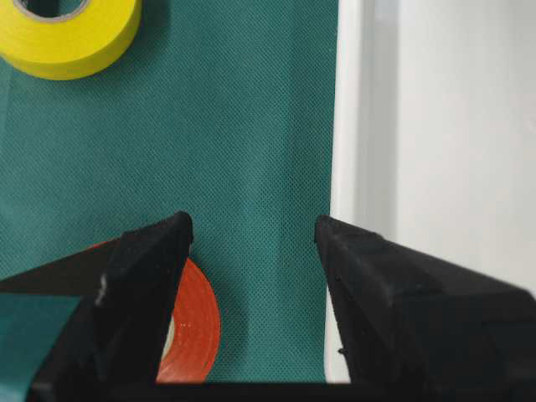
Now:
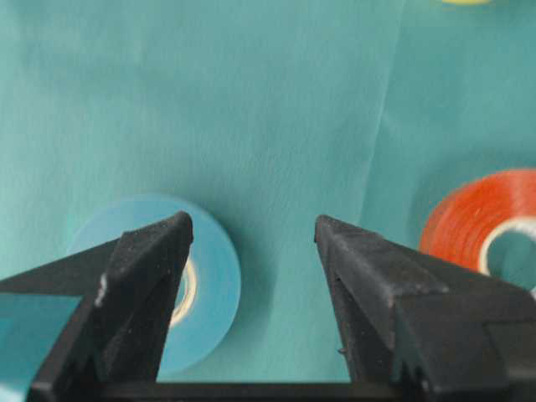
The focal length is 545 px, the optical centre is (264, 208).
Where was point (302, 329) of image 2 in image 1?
out of view
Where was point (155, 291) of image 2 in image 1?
on the gripper
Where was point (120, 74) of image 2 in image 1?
out of view
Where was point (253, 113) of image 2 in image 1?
out of view
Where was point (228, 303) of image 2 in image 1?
out of view
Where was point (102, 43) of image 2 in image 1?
out of view
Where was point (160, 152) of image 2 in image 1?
out of view
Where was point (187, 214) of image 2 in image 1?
on the gripper
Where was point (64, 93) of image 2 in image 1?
out of view
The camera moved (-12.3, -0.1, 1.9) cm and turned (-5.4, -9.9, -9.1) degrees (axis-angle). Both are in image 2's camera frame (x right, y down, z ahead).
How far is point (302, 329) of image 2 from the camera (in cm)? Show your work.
Match in image 1: out of view, so can't triangulate
Estimated depth ~ 23.0 cm
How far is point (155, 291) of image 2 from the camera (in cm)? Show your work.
Match in image 1: it moves with the camera, so can't triangulate
Estimated depth ~ 12.7 cm
